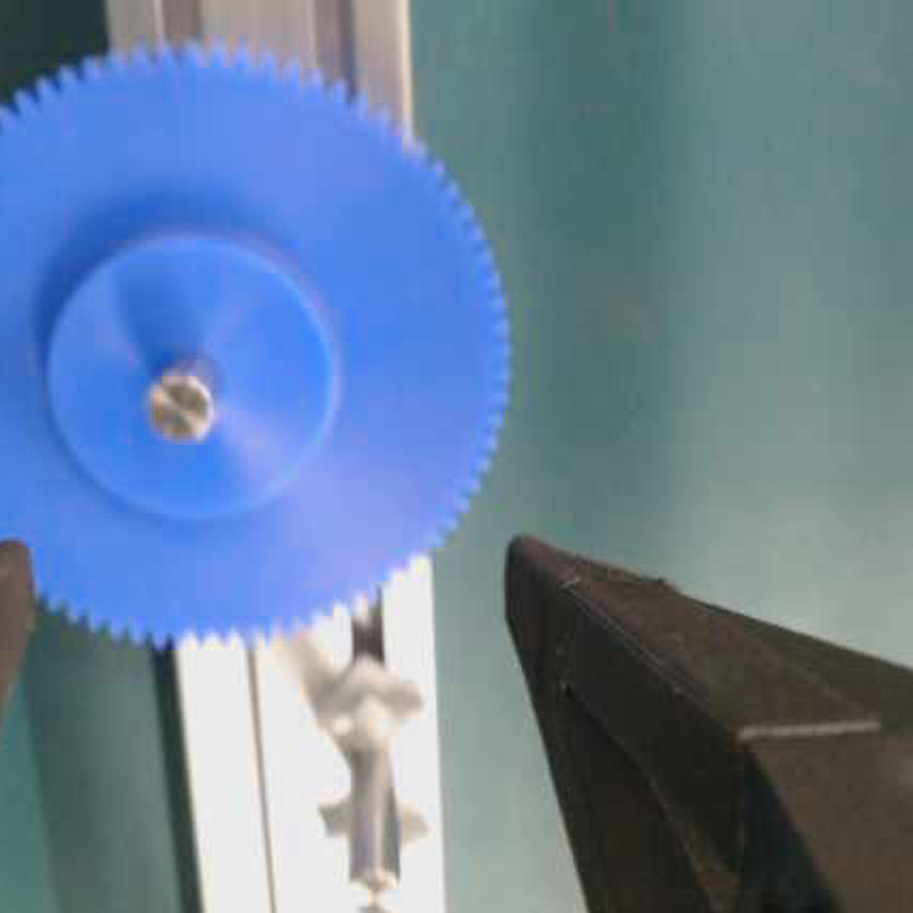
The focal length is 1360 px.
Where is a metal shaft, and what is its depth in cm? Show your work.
Location: (178, 405)
Opposite edges: (181, 368), (181, 441)
Size in the image = 441 - 368 = 73 px
True size ≈ 1.3 cm
Distance from the camera = focal length × true size / size in the image = 1360 × 1.3 / 73 = 24.2 cm
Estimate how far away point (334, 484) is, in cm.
26.4
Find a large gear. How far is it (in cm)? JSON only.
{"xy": [199, 338], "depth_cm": 24.8}
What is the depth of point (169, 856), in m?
0.350
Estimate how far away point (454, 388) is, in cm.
25.8
